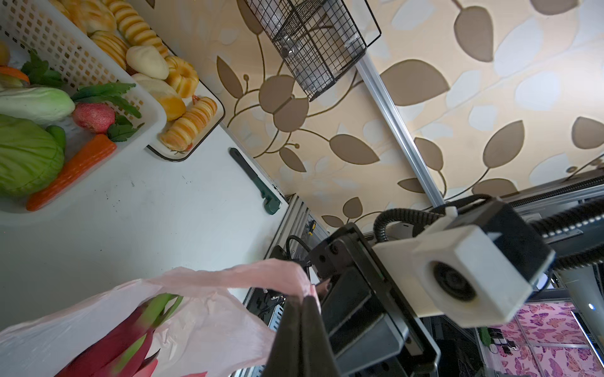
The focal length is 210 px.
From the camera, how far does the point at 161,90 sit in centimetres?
45.5

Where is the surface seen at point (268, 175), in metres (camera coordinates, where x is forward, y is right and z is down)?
(0.778, -0.121, -0.043)

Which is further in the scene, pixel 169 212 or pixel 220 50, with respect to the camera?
pixel 220 50

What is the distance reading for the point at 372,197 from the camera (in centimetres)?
69.7

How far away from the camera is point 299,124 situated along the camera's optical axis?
0.627 metres

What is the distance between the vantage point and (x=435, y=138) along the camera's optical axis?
53.3 cm

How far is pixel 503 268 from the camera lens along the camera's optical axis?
0.084 metres

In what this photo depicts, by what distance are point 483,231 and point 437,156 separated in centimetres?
55.8

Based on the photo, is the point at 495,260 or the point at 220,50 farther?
the point at 220,50

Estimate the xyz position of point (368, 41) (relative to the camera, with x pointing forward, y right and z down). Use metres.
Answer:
(0.449, 0.144, -0.294)

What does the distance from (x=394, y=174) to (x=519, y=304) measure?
58.0 centimetres

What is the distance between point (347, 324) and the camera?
128 mm

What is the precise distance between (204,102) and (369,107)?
1.439 ft

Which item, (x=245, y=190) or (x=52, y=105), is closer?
(x=52, y=105)

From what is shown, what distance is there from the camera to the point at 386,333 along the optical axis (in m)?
0.127

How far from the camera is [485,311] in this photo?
0.091m

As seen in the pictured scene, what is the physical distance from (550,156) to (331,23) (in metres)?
0.568
